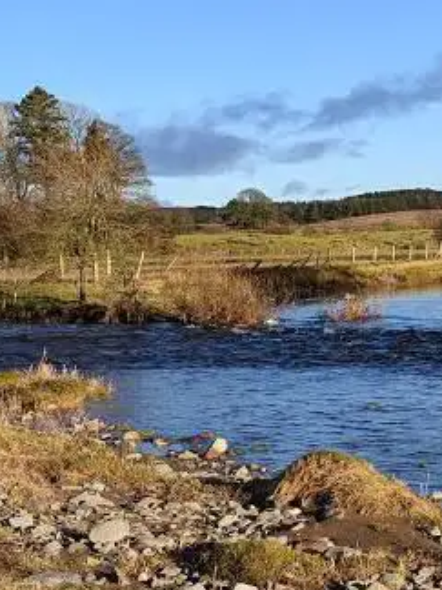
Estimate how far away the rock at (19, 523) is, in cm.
1243.0
